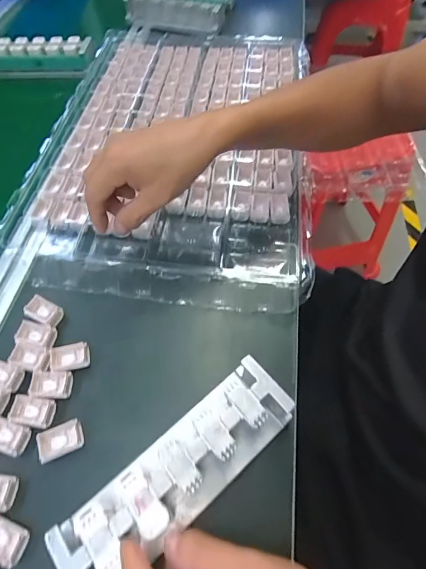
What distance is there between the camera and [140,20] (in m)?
0.666

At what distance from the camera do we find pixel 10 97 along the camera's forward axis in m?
0.648

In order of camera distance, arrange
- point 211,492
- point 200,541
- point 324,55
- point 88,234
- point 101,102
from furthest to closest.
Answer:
1. point 324,55
2. point 101,102
3. point 88,234
4. point 211,492
5. point 200,541

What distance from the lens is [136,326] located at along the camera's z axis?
1.200 feet

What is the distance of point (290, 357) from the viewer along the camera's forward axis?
0.367 meters

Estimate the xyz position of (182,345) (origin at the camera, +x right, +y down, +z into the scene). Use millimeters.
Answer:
(-31, 60, 372)

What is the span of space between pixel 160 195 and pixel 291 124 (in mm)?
145

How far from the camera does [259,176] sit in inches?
18.16

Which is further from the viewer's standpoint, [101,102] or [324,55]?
[324,55]

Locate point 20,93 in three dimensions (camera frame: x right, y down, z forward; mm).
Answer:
(-366, -363, 645)

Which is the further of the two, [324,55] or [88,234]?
[324,55]

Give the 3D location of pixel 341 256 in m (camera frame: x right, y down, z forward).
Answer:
(0.377, -0.086, 1.100)

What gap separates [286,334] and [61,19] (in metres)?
1.099

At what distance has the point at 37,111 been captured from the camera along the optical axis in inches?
26.75

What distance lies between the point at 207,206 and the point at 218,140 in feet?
0.418

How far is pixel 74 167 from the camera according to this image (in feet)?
1.531

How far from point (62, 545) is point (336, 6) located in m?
1.633

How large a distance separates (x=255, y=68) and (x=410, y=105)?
1.048 feet

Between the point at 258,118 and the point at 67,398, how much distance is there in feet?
1.014

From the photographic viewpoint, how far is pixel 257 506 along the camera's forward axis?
311 mm

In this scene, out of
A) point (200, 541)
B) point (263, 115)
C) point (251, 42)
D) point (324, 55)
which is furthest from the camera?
point (324, 55)

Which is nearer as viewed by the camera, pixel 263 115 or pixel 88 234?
pixel 263 115

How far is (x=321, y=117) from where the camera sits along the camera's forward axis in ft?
1.153
